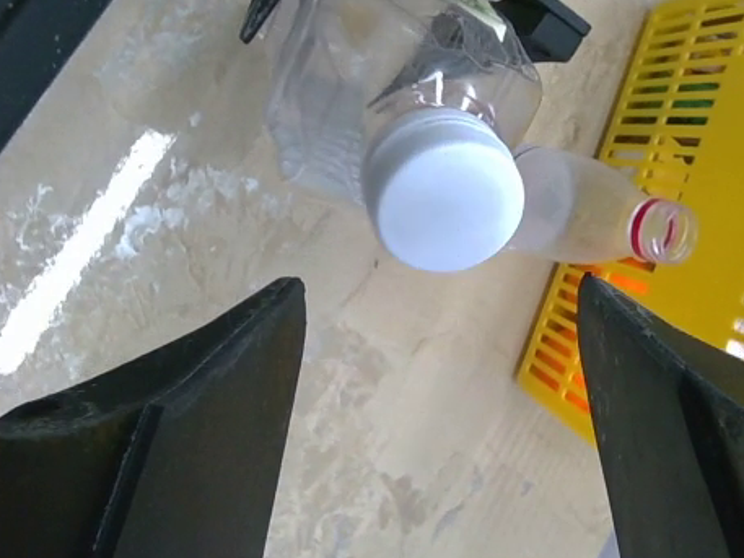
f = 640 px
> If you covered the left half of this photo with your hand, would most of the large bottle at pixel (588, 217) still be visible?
Yes.
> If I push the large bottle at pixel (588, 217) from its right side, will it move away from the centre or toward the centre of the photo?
Toward the centre.
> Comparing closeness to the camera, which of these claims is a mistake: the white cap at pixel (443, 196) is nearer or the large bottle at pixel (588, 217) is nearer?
The large bottle is nearer.
